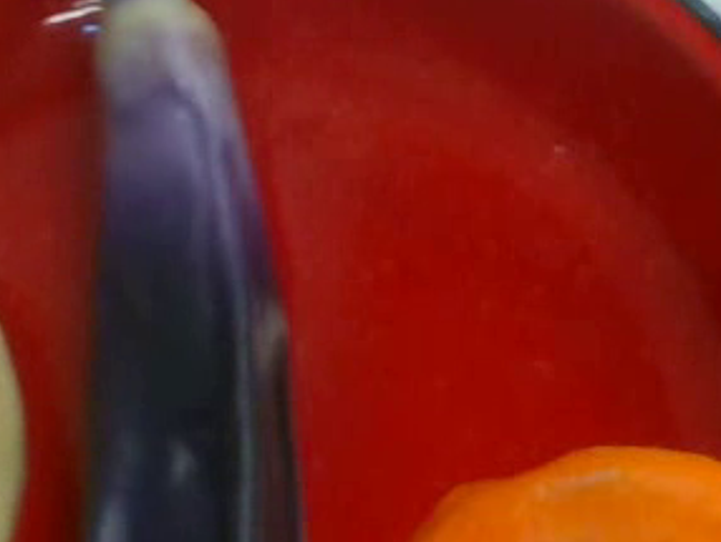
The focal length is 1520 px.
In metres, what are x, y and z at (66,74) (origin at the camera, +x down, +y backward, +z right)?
(-0.037, -0.296, -0.056)

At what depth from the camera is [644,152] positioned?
0.879 ft

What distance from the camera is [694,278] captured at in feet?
0.88

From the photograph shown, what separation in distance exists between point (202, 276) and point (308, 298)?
3.8 cm

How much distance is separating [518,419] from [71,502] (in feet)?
0.28

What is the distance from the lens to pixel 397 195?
0.28 meters

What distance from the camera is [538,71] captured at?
274 mm

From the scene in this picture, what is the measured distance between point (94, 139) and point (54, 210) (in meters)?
0.02

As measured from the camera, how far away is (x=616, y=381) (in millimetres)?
274

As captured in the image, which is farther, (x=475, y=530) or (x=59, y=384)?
(x=59, y=384)

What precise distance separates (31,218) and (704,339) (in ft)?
0.42

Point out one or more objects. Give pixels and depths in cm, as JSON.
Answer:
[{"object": "purple eggplant", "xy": [172, 455], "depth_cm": 24.8}]

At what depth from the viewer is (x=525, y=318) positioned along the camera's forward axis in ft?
0.91

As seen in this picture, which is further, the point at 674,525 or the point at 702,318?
the point at 702,318

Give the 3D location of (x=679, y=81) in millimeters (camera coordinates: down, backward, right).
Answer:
(-31, -256, 53)

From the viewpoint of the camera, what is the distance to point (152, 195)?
25.3cm

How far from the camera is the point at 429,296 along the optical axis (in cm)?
28.2
